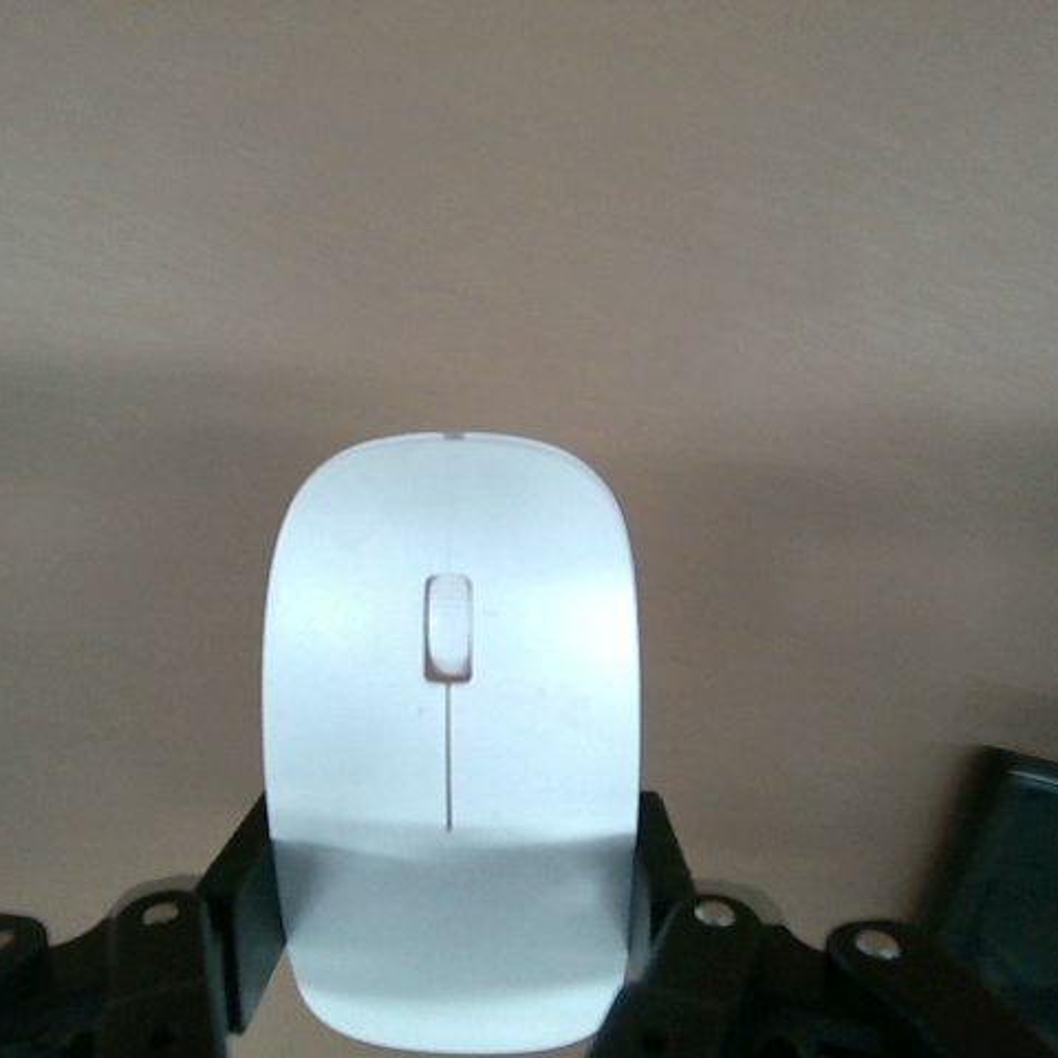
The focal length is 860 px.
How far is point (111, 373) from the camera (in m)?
0.228
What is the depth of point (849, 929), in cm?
11.1
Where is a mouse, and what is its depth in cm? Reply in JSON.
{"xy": [450, 638], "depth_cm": 13.0}
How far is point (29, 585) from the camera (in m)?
0.240
